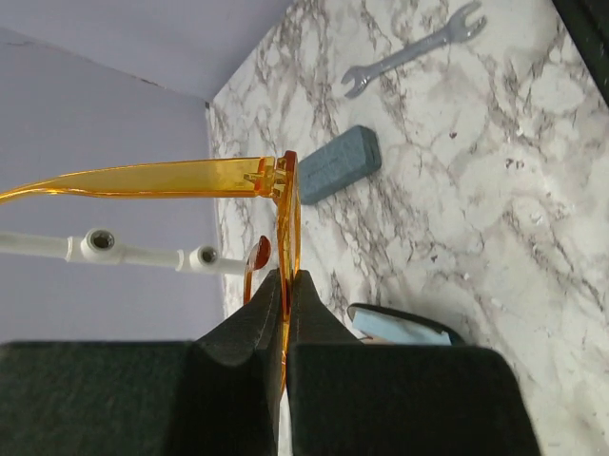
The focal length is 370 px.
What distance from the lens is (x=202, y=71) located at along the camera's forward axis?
919 millimetres

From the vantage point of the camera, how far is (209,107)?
3.221 feet

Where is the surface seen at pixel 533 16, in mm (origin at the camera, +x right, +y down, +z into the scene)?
(244, -234, 399)

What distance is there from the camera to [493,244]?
0.405 meters

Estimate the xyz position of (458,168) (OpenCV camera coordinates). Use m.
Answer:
(0.180, -0.077, 0.446)

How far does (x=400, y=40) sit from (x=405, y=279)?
0.342 metres

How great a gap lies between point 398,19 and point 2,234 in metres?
0.589

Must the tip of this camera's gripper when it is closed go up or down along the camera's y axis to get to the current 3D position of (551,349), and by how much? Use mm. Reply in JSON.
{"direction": "down", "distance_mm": 93}

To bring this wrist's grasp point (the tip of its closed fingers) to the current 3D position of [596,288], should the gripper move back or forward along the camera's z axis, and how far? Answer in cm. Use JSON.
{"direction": "forward", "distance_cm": 18.4}

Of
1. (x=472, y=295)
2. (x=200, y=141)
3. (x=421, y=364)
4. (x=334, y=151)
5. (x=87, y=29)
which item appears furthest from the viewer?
(x=200, y=141)

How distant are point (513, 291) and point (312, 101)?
455mm

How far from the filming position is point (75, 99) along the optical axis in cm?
77.0

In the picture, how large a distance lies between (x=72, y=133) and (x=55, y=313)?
0.361m

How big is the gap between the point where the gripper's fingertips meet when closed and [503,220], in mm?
334

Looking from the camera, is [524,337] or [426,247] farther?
[426,247]

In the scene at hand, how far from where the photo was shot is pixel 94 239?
0.468m

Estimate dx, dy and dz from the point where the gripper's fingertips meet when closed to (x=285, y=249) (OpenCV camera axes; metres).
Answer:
(-0.001, -0.013, -0.018)

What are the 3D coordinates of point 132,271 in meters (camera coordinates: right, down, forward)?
(-0.342, 0.076, 0.726)

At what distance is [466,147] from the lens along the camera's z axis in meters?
0.440

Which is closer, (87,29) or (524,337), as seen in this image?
(524,337)

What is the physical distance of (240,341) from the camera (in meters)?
0.080

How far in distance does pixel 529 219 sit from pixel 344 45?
41.7 cm

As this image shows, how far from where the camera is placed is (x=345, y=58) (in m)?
0.612

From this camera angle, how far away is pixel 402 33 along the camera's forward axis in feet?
1.736

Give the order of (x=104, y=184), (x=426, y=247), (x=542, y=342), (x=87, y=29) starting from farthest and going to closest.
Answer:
1. (x=87, y=29)
2. (x=426, y=247)
3. (x=542, y=342)
4. (x=104, y=184)

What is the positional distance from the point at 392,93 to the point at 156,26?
56.2 centimetres
